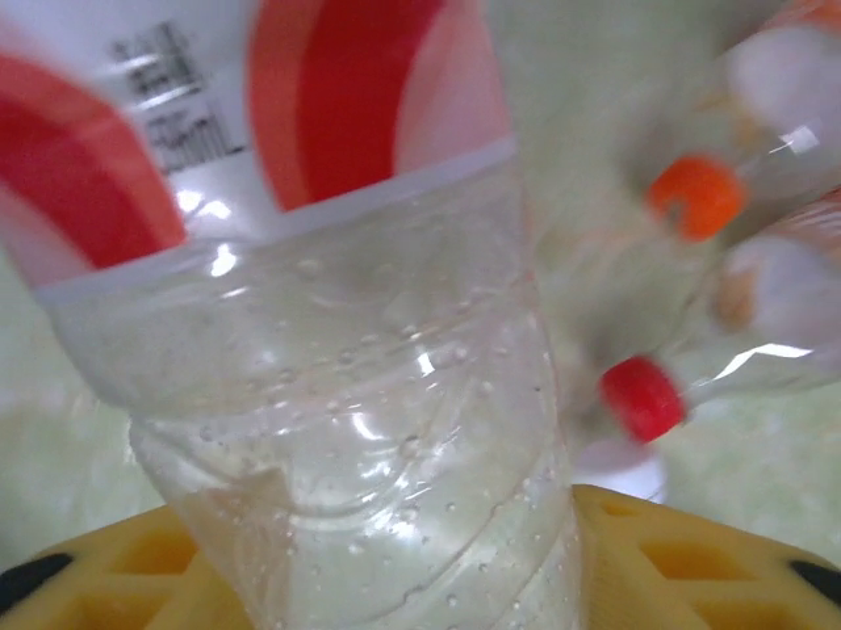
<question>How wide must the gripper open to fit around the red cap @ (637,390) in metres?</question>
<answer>0.023</answer>
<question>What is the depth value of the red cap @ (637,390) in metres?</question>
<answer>0.185</answer>
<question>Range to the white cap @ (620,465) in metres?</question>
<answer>0.184</answer>
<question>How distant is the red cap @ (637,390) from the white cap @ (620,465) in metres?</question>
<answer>0.028</answer>
